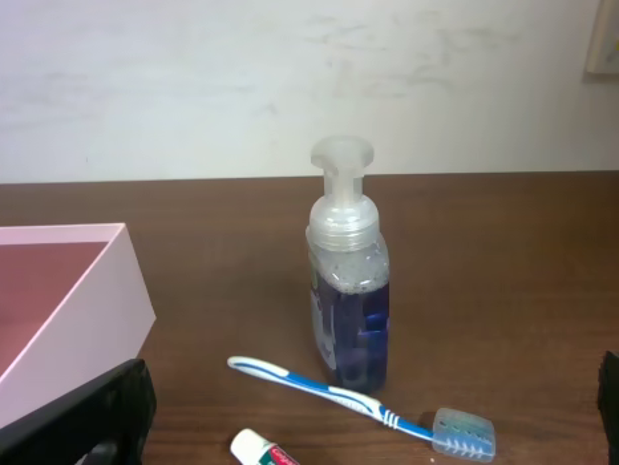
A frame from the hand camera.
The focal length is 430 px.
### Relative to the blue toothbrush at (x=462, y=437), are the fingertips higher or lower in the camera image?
higher

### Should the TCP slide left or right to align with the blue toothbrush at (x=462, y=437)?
right

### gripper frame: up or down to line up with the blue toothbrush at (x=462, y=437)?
down

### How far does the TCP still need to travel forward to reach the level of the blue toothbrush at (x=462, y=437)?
0.10 m

